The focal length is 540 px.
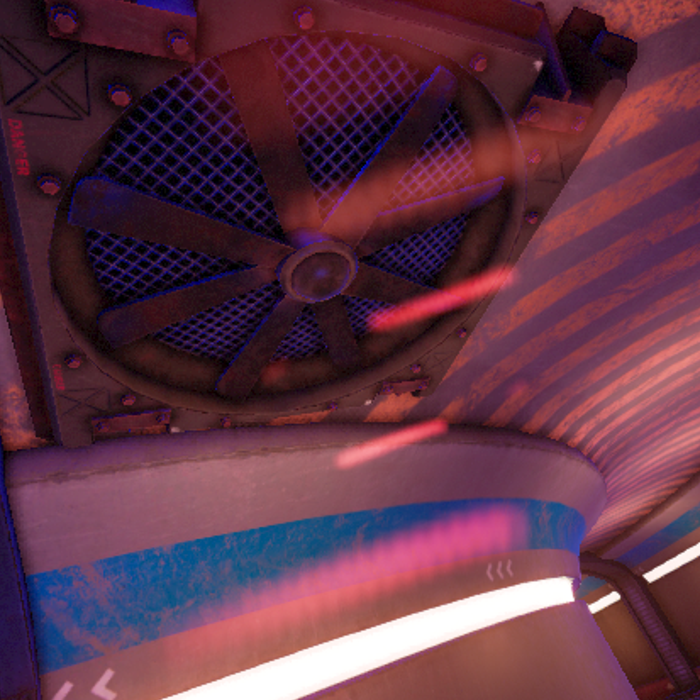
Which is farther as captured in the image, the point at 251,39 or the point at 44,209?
the point at 44,209

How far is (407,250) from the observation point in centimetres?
715

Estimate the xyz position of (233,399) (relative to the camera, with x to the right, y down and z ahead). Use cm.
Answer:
(-155, 70, 763)

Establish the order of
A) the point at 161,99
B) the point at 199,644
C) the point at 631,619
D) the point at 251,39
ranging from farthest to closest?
the point at 631,619
the point at 199,644
the point at 161,99
the point at 251,39

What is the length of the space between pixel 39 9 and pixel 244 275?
299cm

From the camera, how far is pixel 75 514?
26.1 ft

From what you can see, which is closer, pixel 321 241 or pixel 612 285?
pixel 321 241

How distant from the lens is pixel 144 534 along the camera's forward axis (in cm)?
859

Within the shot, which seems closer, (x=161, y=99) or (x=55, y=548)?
(x=161, y=99)

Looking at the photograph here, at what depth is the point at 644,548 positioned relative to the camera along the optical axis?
3889 centimetres

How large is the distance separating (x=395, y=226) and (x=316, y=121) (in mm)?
1542

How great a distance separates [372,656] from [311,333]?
7408 millimetres

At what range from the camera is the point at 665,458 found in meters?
25.9

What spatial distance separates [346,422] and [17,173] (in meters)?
6.85

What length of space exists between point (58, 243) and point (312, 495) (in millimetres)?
6162

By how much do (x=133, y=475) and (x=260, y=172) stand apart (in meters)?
4.85

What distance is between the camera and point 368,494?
35.2 ft

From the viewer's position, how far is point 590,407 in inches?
608

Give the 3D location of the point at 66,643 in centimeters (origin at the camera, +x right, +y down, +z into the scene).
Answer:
(-412, 436, 832)

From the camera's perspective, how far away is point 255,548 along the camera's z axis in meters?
9.69

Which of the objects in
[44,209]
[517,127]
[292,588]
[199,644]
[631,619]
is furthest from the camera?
[631,619]

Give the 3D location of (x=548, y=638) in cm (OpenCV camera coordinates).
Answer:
(557, 808, 1417)

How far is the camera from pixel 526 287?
973cm
